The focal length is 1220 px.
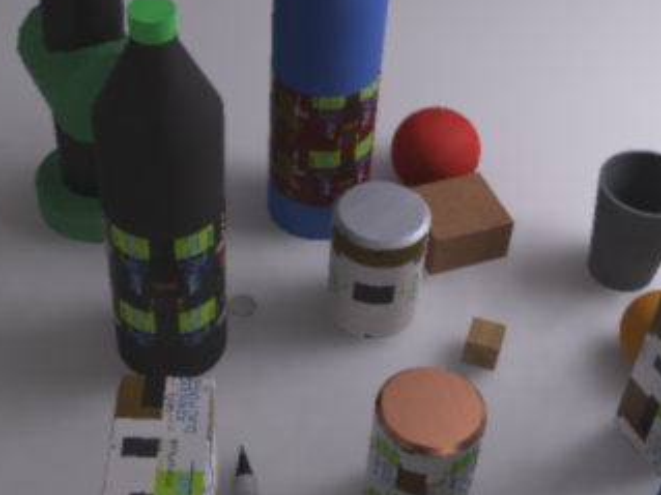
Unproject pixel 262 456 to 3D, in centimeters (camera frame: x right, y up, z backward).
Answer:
(-5.1, -15.5, -89.4)

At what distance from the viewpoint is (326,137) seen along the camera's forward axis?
97.7 centimetres

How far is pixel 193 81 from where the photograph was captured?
2.549 feet

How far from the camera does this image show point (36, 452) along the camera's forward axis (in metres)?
0.884

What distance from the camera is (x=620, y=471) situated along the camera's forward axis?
0.904m

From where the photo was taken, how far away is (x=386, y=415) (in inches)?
31.12

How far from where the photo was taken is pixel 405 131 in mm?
1071

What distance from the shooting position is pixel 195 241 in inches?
33.09

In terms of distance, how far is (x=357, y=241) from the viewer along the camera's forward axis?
90.8cm

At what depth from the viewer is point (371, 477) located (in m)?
0.832

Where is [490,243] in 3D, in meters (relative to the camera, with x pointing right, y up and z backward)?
(0.134, 0.003, -1.034)

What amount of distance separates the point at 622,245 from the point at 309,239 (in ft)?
0.855

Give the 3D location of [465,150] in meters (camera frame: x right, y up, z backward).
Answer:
(0.115, 0.083, -1.061)
